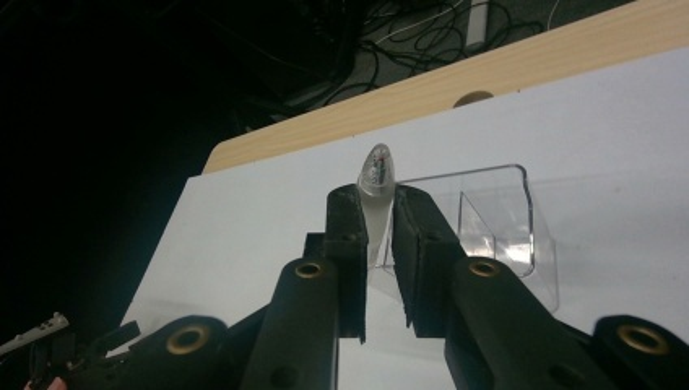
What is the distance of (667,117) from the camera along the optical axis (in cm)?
25.8

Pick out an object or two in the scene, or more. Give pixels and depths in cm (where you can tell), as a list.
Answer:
- organizer [496,236]: 28.7 cm
- small clear spoon [376,174]

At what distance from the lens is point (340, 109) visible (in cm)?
54.5

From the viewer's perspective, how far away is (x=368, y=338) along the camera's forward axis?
0.313 m

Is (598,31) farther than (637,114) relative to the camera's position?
Yes

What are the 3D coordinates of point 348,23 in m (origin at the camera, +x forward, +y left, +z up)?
(1.837, -0.028, 0.901)

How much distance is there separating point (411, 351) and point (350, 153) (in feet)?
0.817

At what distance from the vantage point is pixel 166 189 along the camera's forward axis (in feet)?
3.878

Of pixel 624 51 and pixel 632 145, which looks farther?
pixel 624 51

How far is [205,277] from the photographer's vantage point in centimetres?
50.6

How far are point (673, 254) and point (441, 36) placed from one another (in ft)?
4.865

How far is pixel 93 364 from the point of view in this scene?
15.80 inches

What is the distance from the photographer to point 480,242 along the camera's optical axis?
0.292 meters

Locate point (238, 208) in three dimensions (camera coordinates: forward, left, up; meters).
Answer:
(0.541, 0.161, -0.020)

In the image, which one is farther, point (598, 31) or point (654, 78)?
point (598, 31)

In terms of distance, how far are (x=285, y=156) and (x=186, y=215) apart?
0.238 m

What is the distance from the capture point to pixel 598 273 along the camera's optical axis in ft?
0.778

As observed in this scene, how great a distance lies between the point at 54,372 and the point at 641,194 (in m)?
0.558
